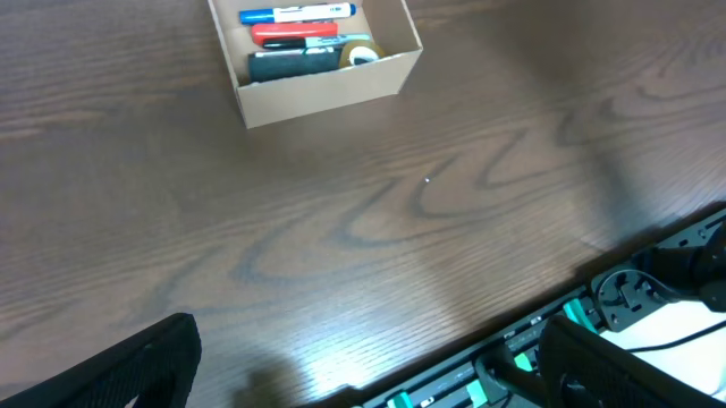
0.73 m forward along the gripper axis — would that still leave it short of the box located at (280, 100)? Nope.
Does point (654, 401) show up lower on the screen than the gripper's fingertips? Yep.
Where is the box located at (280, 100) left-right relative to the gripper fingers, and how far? Left by 8.7 cm.
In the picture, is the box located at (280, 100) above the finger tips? Yep.
